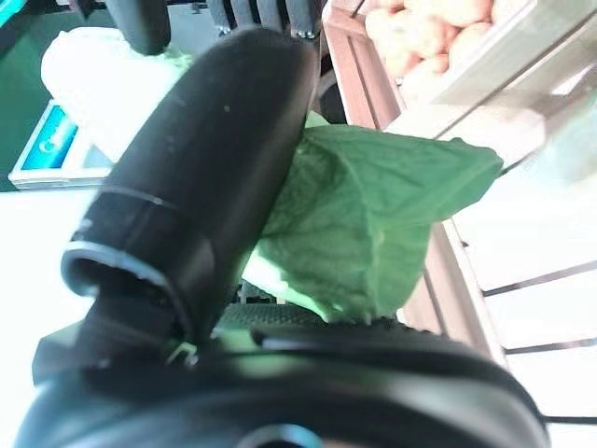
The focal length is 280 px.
### I'd like the distance from the camera to pixel (x=541, y=96).
13.9 inches

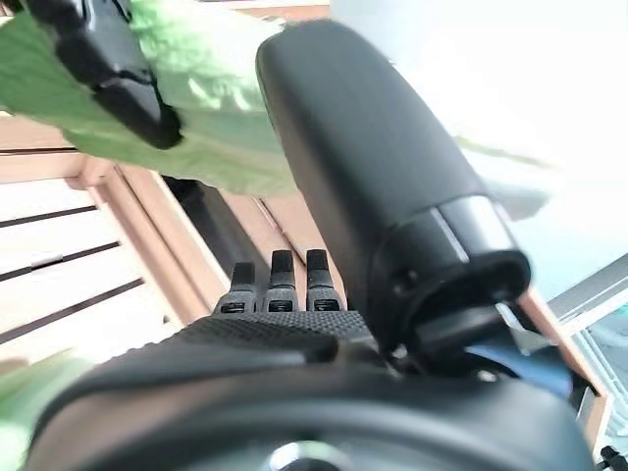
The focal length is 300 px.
### I'd like the distance from the camera to pixel (x=60, y=106).
6.2 inches

